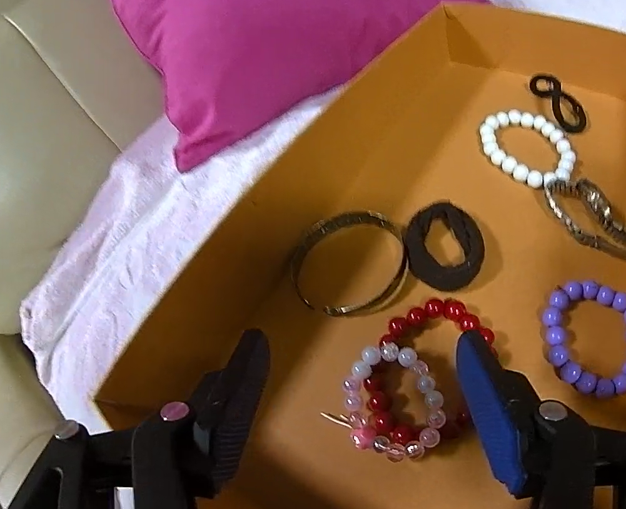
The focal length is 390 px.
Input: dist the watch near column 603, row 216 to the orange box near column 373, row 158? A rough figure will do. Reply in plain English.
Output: Roughly 15 cm.
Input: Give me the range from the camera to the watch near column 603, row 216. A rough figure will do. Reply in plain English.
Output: 15 cm from the camera.
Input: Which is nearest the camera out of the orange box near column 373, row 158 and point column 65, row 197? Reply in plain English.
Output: The closer one is the orange box near column 373, row 158.
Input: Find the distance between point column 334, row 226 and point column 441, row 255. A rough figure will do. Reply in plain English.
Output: 6 cm or so.
